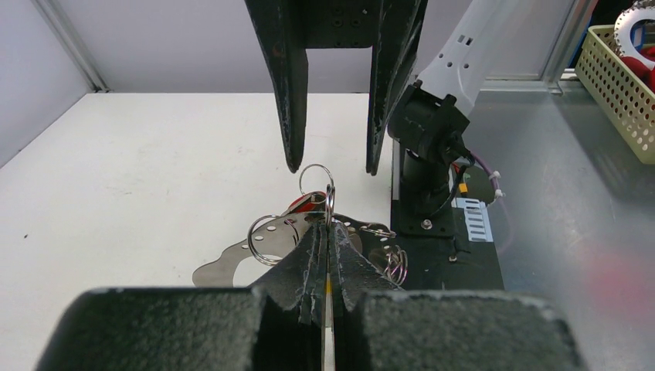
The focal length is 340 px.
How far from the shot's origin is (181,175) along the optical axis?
599mm

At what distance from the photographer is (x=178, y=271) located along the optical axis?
1.489 feet

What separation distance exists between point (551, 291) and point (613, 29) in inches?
20.62

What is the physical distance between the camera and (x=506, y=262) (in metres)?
0.415

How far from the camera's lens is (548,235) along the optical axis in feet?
1.443

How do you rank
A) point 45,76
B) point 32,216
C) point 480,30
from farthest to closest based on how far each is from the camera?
point 45,76 → point 32,216 → point 480,30

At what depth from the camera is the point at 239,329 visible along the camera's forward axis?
32 millimetres

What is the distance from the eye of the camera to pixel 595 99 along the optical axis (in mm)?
614

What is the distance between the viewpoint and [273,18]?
12.9cm

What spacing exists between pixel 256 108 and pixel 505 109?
0.499 metres

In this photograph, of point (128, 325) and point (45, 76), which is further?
point (45, 76)

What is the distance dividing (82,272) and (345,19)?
51.4 centimetres

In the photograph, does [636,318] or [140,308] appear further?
[636,318]

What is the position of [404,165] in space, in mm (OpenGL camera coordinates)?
(102, 33, -476)

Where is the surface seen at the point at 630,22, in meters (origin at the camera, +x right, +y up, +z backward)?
(0.508, 0.283, -0.564)

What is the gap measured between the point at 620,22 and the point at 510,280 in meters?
0.516

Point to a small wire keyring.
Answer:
[317,182]

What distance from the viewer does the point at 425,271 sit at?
406 millimetres
